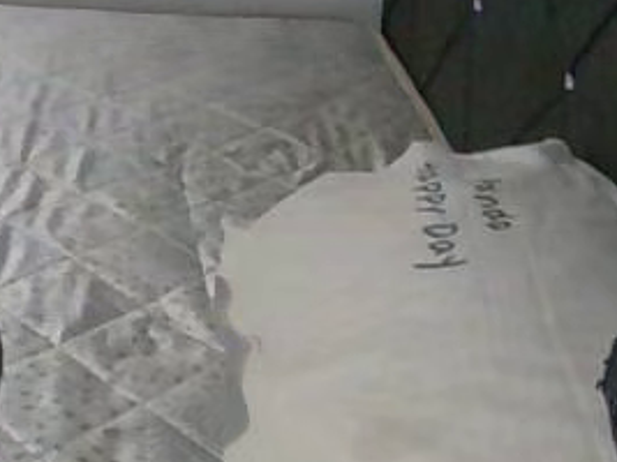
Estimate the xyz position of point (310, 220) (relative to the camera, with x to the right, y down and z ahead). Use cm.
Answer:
(0.0, -0.7, 72.7)

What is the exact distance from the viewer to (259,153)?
1.099m

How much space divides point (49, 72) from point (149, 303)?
1.778 ft

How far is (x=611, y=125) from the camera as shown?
79.2cm

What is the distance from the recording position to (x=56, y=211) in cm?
92.8

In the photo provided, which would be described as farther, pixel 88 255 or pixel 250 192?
pixel 250 192

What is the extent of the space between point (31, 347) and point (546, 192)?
16.21 inches

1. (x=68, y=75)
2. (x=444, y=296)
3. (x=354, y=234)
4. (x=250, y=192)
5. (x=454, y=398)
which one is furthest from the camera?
(x=68, y=75)

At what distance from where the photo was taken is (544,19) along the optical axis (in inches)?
36.35

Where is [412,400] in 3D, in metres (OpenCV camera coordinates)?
(0.054, 0.090, 0.500)

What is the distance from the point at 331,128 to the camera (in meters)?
1.177

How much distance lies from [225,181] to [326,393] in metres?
0.526

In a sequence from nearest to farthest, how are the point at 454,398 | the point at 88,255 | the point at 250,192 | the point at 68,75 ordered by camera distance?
the point at 454,398 → the point at 88,255 → the point at 250,192 → the point at 68,75

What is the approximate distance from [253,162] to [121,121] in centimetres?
18.1

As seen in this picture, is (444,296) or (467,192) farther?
(467,192)

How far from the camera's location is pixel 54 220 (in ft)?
3.000

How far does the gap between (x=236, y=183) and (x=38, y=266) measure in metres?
0.268

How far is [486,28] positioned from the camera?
3.515 feet

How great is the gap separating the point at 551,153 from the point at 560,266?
202mm

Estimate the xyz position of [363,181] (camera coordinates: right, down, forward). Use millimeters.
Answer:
(43, -39, 770)

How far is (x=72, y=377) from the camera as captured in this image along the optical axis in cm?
71.4

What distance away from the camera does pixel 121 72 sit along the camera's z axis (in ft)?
4.136
